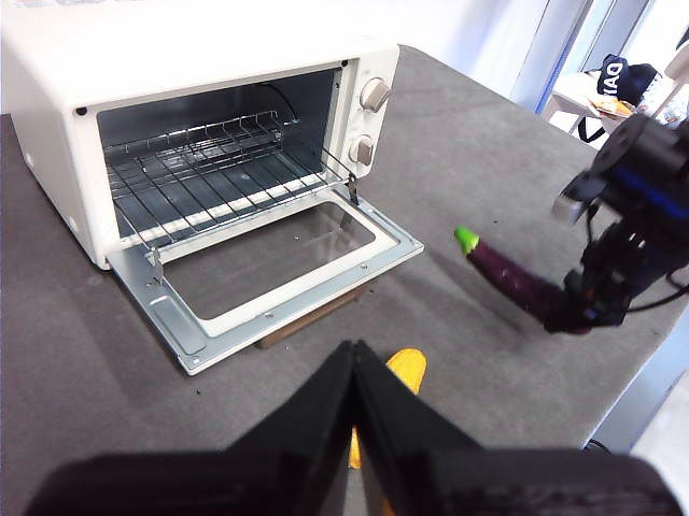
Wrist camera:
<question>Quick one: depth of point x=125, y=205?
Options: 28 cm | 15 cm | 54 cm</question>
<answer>54 cm</answer>
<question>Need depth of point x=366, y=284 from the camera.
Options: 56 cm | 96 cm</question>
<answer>56 cm</answer>
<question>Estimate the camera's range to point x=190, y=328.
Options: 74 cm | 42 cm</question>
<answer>42 cm</answer>
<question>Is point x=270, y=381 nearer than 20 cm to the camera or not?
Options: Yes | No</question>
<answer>No</answer>
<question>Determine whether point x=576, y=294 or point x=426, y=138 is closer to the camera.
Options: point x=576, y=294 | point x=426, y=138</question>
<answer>point x=576, y=294</answer>
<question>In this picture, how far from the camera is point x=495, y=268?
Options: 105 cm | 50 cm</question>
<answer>50 cm</answer>
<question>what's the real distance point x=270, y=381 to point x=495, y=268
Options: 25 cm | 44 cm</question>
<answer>25 cm</answer>
